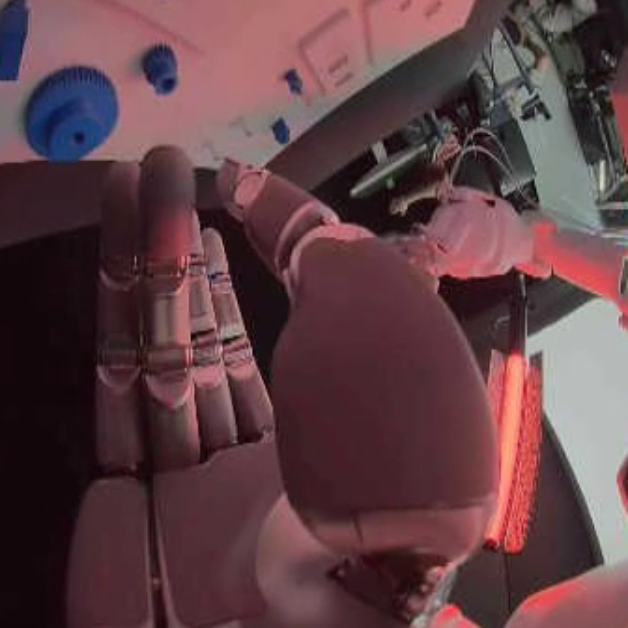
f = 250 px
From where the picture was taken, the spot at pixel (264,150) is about 13.3 inches away.
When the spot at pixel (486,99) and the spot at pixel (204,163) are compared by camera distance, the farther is the spot at pixel (486,99).
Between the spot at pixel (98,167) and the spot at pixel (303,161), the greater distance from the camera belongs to the spot at pixel (303,161).
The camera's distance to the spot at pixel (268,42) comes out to 5.9 inches.
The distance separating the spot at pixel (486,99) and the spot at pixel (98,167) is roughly 31.3 inches.
